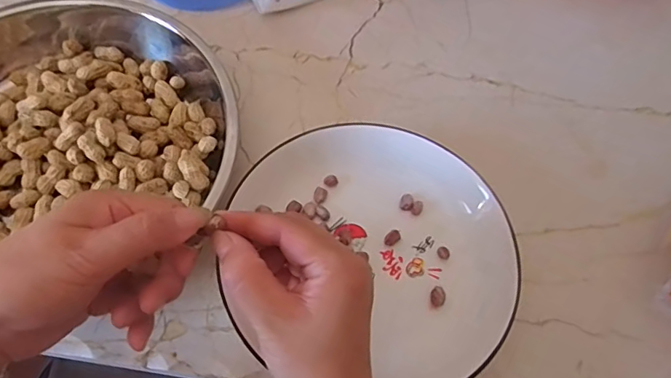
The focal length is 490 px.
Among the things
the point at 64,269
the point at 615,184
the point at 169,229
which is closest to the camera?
the point at 64,269

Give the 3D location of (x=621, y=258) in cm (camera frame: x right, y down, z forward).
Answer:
(21.6, 5.4, 38.7)

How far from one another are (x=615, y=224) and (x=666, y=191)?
55 mm

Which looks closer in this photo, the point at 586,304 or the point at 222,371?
the point at 222,371

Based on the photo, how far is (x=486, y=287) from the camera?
344mm

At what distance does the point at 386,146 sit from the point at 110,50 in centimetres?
26.1

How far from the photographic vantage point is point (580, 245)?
395mm

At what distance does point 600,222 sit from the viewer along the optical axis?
0.404 metres

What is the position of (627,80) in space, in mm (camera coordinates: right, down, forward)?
(270, -99, 484)

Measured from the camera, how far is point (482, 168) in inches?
16.76

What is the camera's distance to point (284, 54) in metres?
0.464

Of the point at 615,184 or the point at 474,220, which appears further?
the point at 615,184

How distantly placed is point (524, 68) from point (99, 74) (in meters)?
0.381

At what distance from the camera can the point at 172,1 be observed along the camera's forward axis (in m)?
0.492

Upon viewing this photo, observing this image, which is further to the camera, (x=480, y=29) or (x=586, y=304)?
(x=480, y=29)

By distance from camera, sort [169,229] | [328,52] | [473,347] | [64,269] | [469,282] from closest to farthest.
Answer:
[64,269] → [169,229] → [473,347] → [469,282] → [328,52]

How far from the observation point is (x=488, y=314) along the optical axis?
33.2 cm

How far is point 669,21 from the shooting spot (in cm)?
52.5

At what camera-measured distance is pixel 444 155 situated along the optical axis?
0.382 m

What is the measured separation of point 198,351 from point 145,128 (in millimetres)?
186

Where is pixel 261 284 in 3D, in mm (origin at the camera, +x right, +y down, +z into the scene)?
(-36, 47, 236)

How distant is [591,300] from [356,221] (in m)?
0.181

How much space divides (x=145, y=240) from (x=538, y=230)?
0.999 feet
